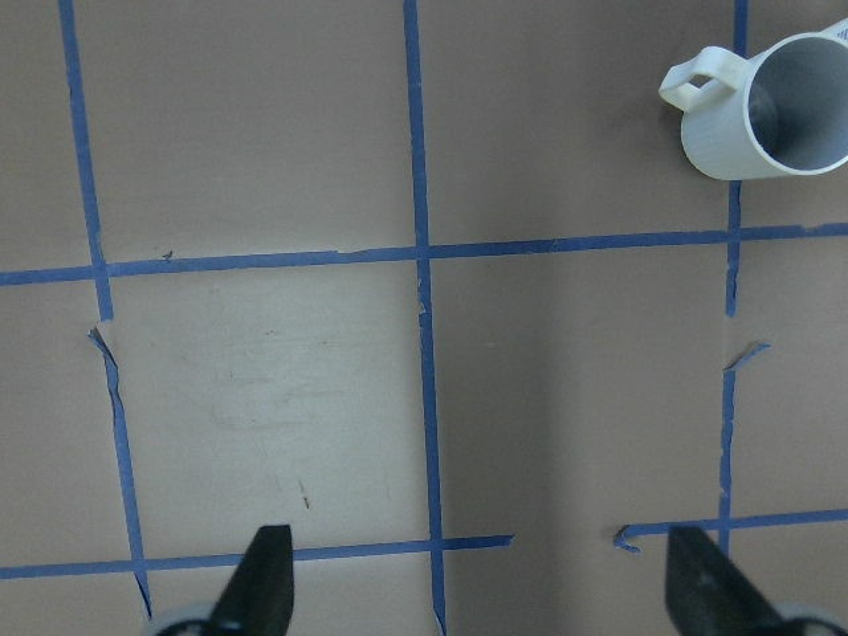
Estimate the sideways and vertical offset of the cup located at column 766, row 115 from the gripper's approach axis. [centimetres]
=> 23.8 cm to the right and 17.5 cm up
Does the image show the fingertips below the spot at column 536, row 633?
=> no
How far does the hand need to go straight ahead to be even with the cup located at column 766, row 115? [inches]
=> 12.6 in
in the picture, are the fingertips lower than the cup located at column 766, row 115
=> yes
